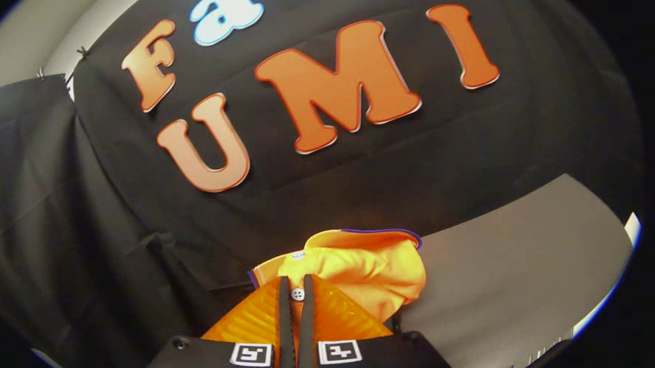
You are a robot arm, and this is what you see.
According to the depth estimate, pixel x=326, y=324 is 9.4 centimeters from the camera.
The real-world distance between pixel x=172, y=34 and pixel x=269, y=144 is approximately 56.9 centimeters.
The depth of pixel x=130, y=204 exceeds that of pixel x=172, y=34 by 19.7 centimeters.
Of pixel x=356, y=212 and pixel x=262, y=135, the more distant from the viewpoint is pixel x=356, y=212.
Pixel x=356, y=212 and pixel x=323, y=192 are 13.3 centimeters apart.
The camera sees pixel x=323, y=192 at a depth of 73.0 centimeters.
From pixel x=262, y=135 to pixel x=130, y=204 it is 63.9 centimeters.
